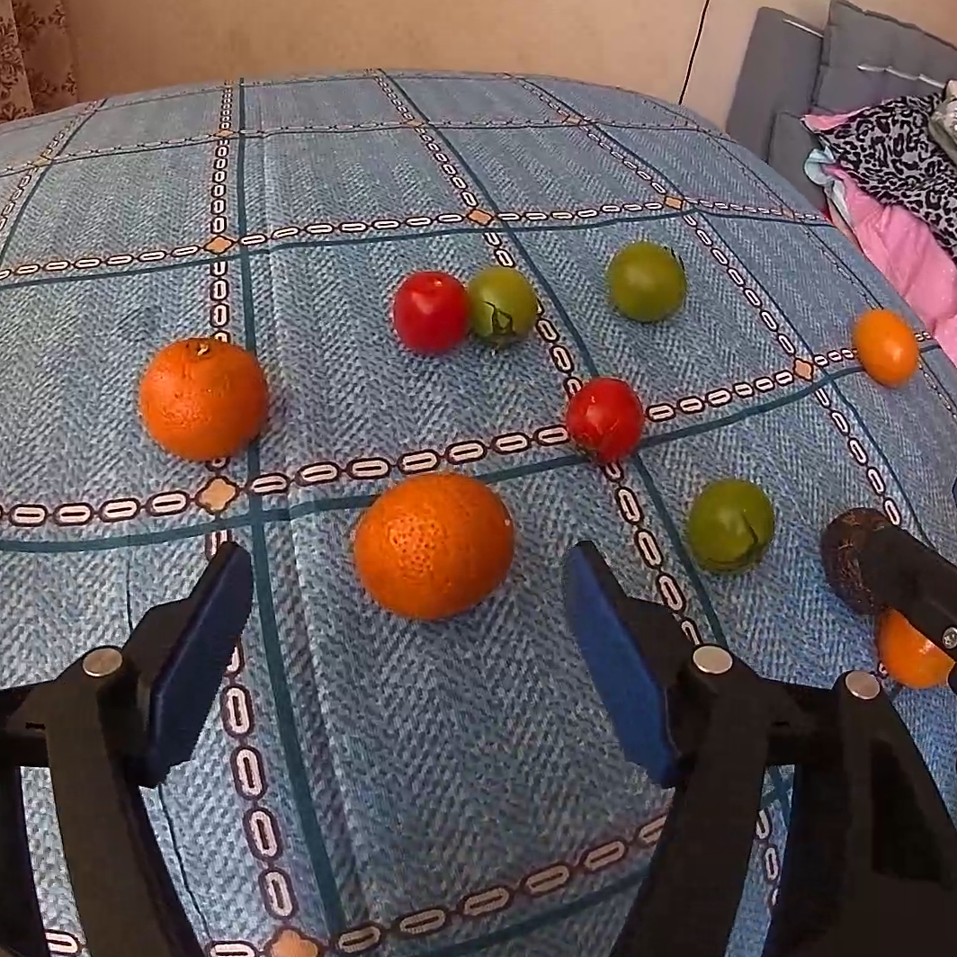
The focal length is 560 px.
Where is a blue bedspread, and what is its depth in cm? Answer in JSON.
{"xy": [401, 805], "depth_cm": 10.8}
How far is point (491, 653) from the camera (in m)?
0.135
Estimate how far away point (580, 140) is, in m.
0.341
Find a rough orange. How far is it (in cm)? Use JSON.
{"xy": [436, 541], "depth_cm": 11.8}
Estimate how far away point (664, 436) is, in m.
0.186
